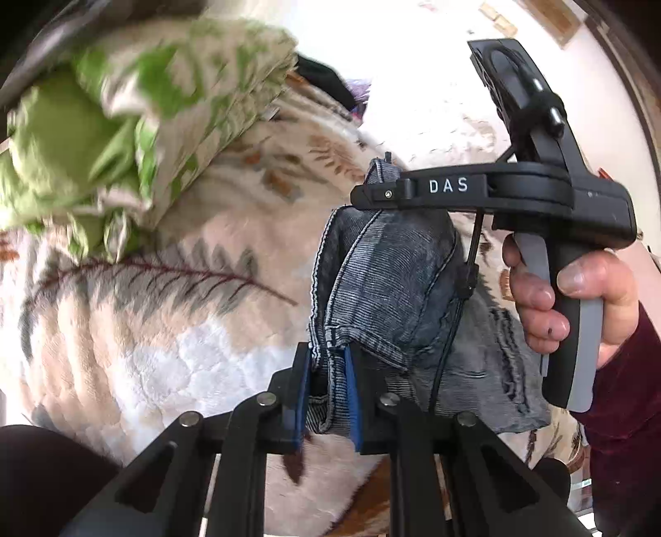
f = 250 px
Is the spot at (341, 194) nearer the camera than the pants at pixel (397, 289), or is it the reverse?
The pants at pixel (397, 289)
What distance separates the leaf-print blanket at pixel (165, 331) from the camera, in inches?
About 5.0 in
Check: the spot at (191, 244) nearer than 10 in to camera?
Yes
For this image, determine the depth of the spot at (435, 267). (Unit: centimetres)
About 15.0 cm
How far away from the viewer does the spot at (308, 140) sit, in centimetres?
About 37.3 cm
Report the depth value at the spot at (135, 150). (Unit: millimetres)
About 73 mm
